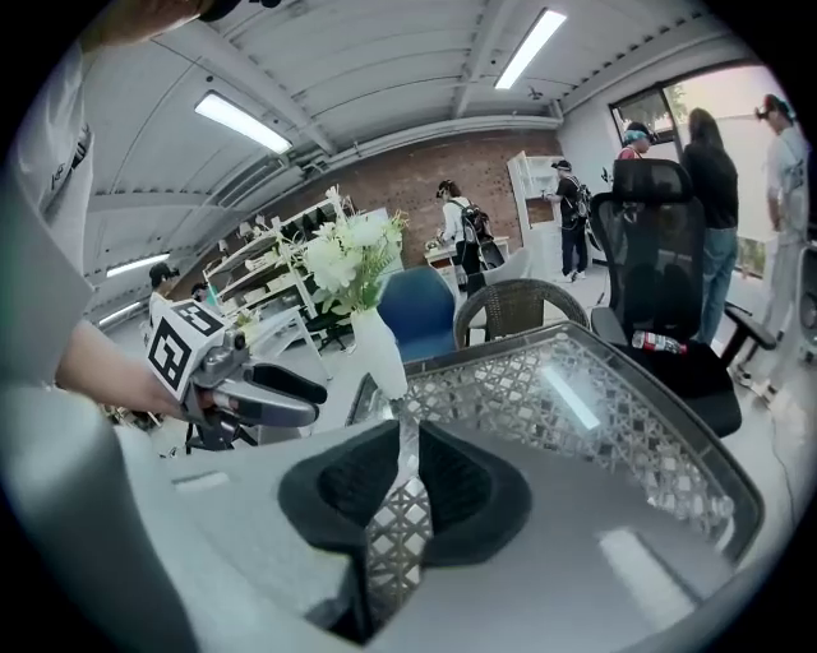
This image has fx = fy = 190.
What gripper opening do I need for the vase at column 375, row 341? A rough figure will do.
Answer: Edge to edge, the vase at column 375, row 341 spans 7 centimetres.
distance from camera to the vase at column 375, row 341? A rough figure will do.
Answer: The camera is separated from the vase at column 375, row 341 by 35 centimetres.
